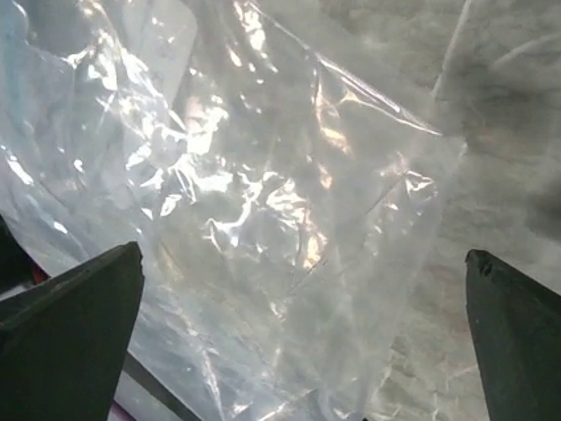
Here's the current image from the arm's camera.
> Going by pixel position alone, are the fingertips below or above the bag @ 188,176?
The fingertips appear below the bag @ 188,176 in the picture.
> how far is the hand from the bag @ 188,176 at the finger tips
Distance is 13.5 cm.
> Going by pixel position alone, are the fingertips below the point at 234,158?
Yes.
